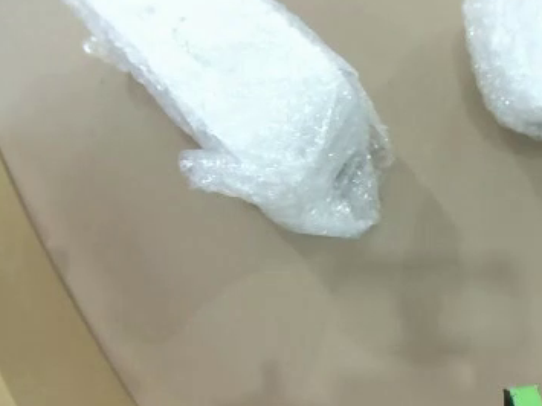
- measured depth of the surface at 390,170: 251mm
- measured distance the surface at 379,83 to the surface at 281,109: 94mm
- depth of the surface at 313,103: 183mm
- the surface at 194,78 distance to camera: 197mm
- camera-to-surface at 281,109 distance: 185mm
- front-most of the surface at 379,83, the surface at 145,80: the surface at 145,80
